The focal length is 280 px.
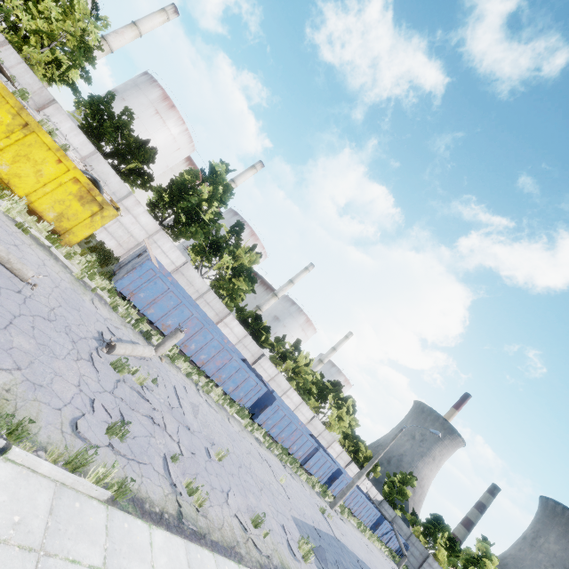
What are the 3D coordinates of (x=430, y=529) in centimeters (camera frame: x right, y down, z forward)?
(2272, 3804, 4419)

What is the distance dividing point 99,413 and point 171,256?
1623cm

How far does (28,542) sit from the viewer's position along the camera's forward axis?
3445mm

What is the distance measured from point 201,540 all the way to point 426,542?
58.4 metres

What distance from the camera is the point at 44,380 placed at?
18.5 feet

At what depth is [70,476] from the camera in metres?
4.40

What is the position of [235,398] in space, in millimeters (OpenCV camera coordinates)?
(-3255, 7536, 18766)

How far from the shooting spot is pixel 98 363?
25.4 feet

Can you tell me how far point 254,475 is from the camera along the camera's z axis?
40.9 feet

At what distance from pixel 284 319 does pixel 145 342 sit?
54752 millimetres

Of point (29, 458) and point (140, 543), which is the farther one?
point (140, 543)

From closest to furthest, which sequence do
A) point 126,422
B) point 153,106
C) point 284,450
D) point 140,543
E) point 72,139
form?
1. point 140,543
2. point 126,422
3. point 72,139
4. point 284,450
5. point 153,106

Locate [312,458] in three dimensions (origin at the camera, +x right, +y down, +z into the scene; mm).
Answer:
(2381, 14777, 24188)

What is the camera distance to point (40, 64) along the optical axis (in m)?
16.5

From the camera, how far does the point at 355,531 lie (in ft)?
81.5

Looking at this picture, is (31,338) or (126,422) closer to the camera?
(31,338)

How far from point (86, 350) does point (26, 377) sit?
102 inches

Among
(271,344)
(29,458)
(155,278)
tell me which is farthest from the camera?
(271,344)

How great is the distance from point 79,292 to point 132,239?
1054 centimetres

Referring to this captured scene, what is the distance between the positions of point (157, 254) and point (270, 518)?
17204 millimetres

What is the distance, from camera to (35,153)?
10891 millimetres

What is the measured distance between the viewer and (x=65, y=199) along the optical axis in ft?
38.3

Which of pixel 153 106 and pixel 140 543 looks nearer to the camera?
pixel 140 543
